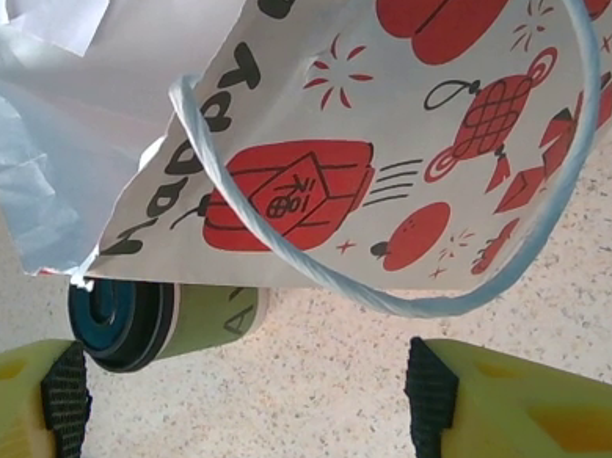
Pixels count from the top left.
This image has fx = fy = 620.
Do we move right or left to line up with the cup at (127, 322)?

left

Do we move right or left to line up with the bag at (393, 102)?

right

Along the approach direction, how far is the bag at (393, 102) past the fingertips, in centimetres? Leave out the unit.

10.7

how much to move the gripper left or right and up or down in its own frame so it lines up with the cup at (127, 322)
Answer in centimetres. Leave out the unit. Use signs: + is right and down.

[-6.4, 17.7]

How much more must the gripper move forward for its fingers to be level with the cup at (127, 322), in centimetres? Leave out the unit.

20.0

